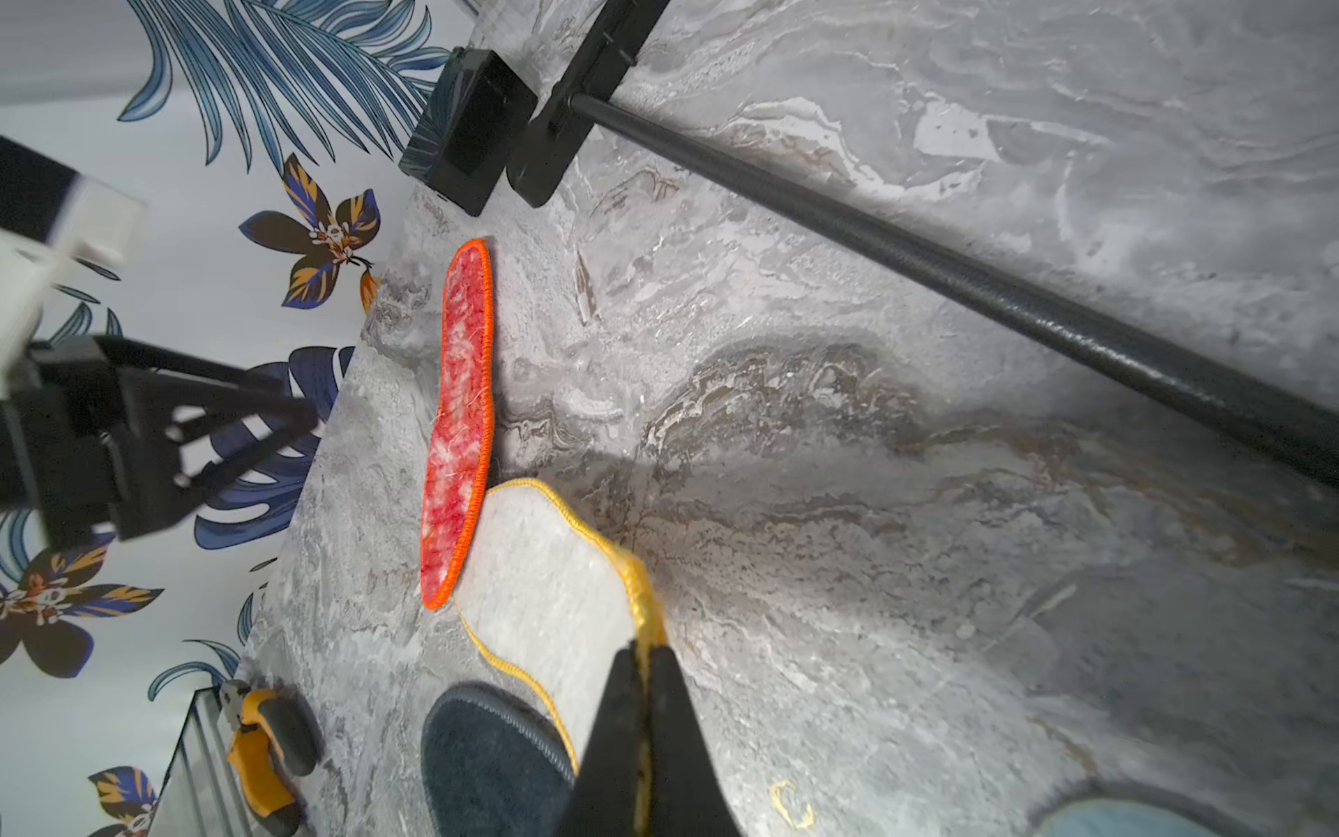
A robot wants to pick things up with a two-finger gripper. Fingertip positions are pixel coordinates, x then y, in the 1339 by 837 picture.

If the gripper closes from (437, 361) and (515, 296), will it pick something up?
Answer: Yes

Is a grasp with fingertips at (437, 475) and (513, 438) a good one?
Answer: No

